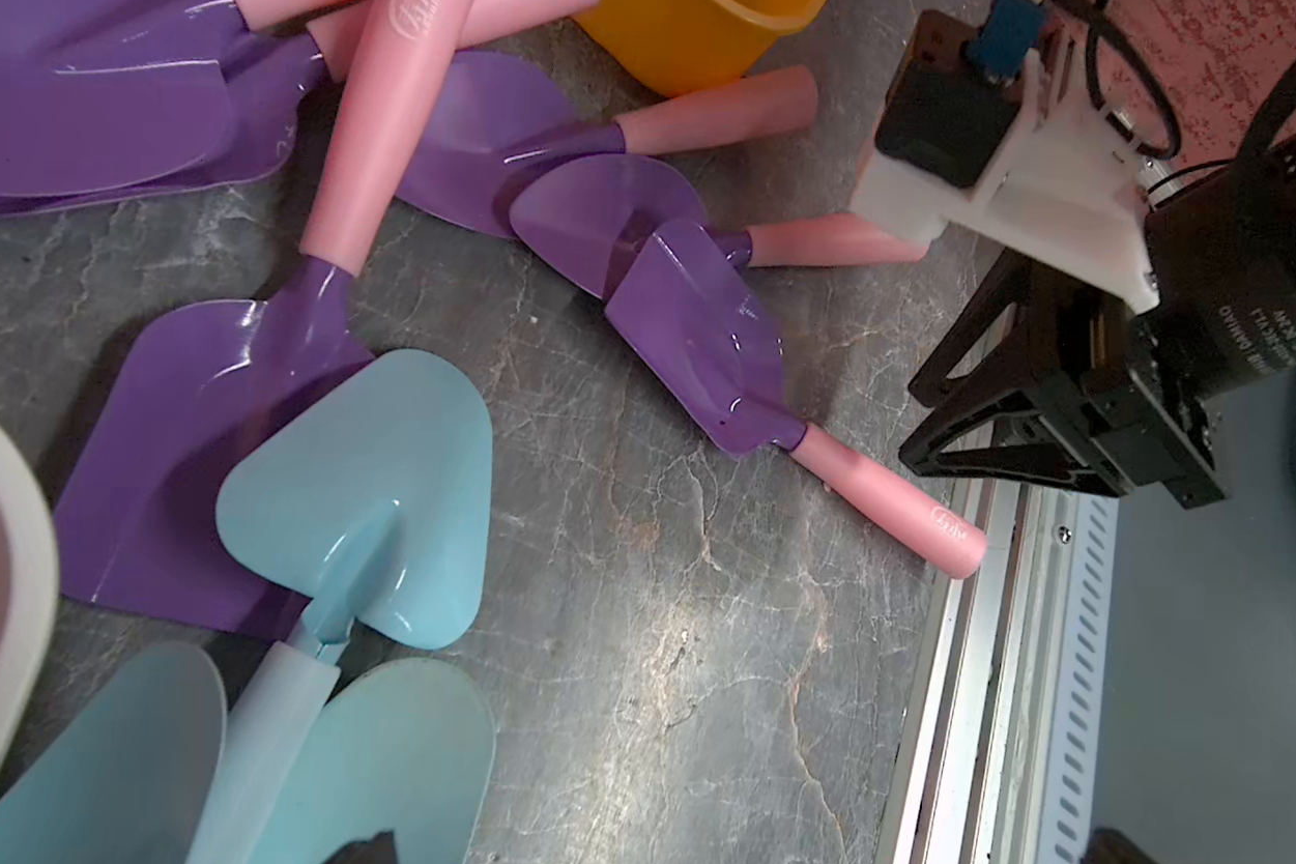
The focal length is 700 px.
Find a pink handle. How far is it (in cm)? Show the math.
Position in the image: (909, 515)
Opposite edges: (800, 442), (980, 563)
Span in the image = sqrt((980 - 800)^2 + (563 - 442)^2) = 217 px
Physical span: about 10.0 cm
Distance from the camera = focal length * physical span / span in the image = 700 * 10.0 / 217 = 32.3 cm
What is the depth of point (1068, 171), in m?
0.190
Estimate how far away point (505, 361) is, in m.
0.255
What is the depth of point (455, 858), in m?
0.188
